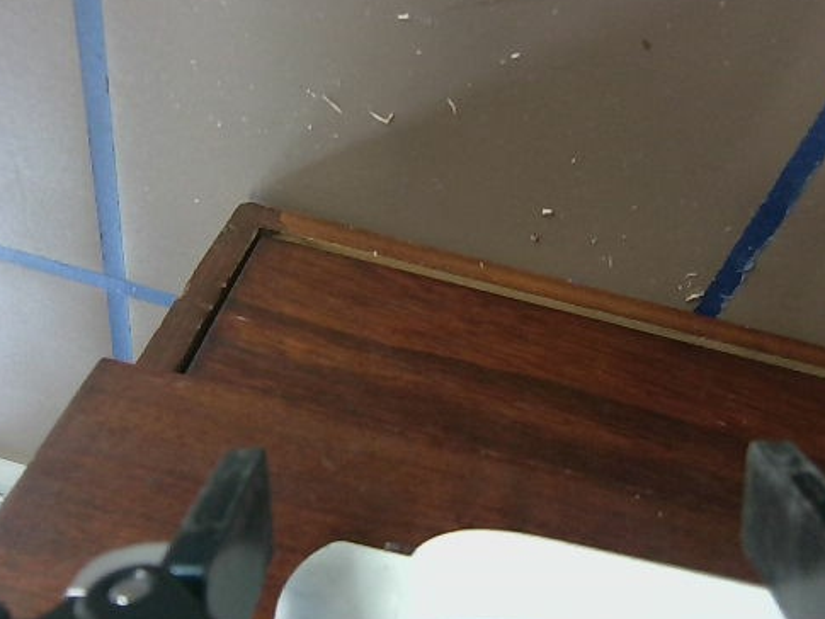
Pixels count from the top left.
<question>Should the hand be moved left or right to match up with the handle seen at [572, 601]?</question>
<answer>I'd say right.</answer>
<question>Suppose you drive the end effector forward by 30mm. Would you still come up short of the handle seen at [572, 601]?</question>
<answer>nope</answer>
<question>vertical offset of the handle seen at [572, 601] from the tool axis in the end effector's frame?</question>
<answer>Go 45mm down.</answer>
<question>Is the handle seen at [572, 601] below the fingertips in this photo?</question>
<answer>Yep.</answer>
